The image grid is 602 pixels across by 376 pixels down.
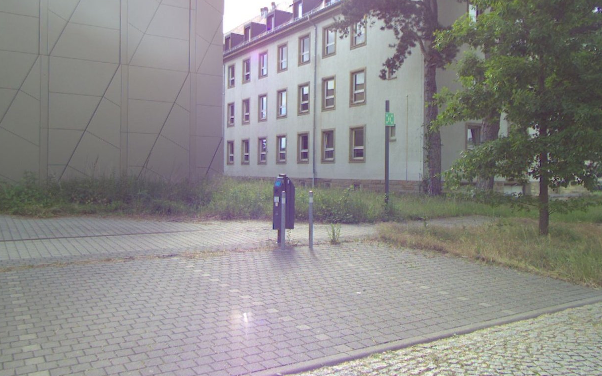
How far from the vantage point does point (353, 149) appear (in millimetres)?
36354

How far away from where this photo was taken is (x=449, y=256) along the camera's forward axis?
9.14m

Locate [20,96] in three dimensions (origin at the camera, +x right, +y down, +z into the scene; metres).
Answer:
(-9.44, -2.94, 15.58)

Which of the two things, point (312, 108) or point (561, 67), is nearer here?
point (561, 67)

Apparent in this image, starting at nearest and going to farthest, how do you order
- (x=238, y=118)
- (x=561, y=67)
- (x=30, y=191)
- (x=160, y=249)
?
(x=160, y=249) → (x=561, y=67) → (x=30, y=191) → (x=238, y=118)

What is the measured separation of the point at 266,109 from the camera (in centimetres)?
3966

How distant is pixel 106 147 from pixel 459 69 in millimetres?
12131

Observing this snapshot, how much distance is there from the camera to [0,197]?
13.0 metres

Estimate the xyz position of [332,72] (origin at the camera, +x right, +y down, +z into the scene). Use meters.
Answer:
(2.04, -7.43, 32.58)

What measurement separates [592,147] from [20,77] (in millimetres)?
16352

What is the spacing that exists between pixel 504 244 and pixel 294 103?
1106 inches

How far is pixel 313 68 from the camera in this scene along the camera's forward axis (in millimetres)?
34332

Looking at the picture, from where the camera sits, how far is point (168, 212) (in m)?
13.5

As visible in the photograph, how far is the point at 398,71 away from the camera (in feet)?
91.1

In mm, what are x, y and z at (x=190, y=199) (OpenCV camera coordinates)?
(-3412, 348, 14807)

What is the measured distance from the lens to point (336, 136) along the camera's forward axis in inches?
1280

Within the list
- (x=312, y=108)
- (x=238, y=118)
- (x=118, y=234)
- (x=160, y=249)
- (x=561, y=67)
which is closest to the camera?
(x=160, y=249)

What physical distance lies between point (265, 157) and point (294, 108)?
5456 mm

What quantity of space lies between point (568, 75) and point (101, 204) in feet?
39.4

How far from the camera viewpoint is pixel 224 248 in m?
9.05

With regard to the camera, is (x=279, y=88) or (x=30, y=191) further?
(x=279, y=88)

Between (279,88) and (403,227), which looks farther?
(279,88)

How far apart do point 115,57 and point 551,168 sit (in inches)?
570
